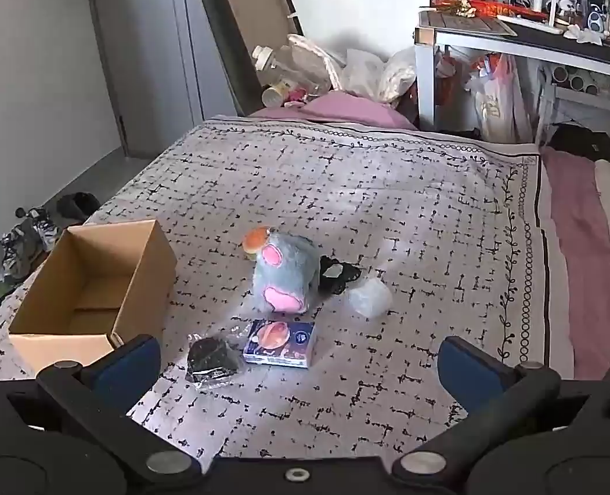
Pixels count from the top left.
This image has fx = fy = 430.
Looking through the camera, the spot at <424, 38> is about 79 centimetres away.
Checking the spot at <547, 392> against the spot at <159, 290>, the one with less depth is the spot at <547, 392>.
Between the spot at <417, 168> and the spot at <162, 20>, the nearer to the camera turns out to be the spot at <417, 168>.
Measured in 3D, the distance from the spot at <417, 168> to the spot at <424, 38> is 29 centimetres.
The distance between the lens and the spot at <512, 297> is 52 centimetres.
The estimated distance from the spot at <162, 20> to the spot at <547, 392> is 178 centimetres.
The 3D distance between the spot at <240, 324> and the spot at <159, 290> comes to 11 centimetres.
